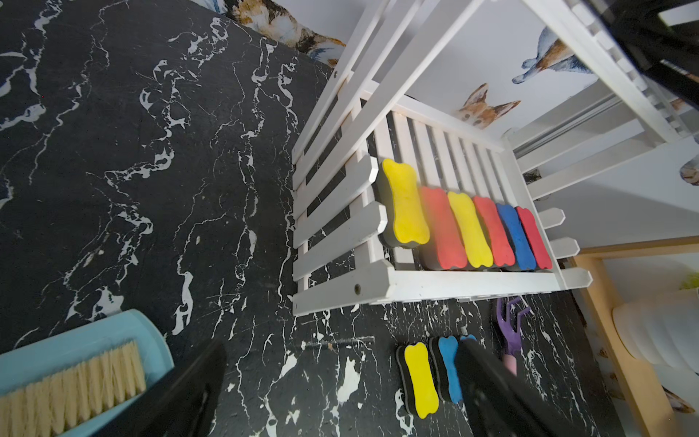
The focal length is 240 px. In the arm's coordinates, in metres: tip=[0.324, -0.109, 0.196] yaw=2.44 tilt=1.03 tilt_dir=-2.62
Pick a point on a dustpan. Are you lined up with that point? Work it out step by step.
Dustpan: pixel (113, 330)
Spot straight below the gripper: (249, 348)
Gap right in the image: about -0.108 m
Gap up in the image: about 0.013 m
Image right, in the arm's axes = (cos(yaw), sin(yaw)) = (cos(2.44), sin(2.44)) = (-0.764, 0.645)
Image up, in the arm's axes = (-sin(yaw), cos(yaw)) = (-0.645, -0.764)
Move = gap right * image right + gap up * image up = -0.108 * (-0.764, 0.645) + 0.013 * (-0.645, -0.764) = (0.074, -0.080) m
New position = tip + move = (0.324, -0.109) + (0.074, -0.080) = (0.398, -0.189) m
Distance to move = sqrt(0.074^2 + (-0.080)^2) = 0.109 m
Lined up (within 0.02 m)? 0.109 >= 0.02, so no
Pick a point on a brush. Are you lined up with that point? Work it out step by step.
Brush: pixel (74, 405)
Spot straight below the gripper: (249, 348)
Gap right in the image: about -0.114 m
Gap up in the image: about -0.032 m
Image right, in the arm's axes = (cos(yaw), sin(yaw)) = (cos(2.44), sin(2.44)) = (-0.764, 0.645)
Image up, in the arm's axes = (-sin(yaw), cos(yaw)) = (-0.645, -0.764)
Move = gap right * image right + gap up * image up = -0.114 * (-0.764, 0.645) + (-0.032) * (-0.645, -0.764) = (0.108, -0.049) m
New position = tip + move = (0.324, -0.109) + (0.108, -0.049) = (0.432, -0.158) m
Distance to move = sqrt(0.108^2 + (-0.049)^2) = 0.119 m
Lined up (within 0.02 m)? 0.119 >= 0.02, so no
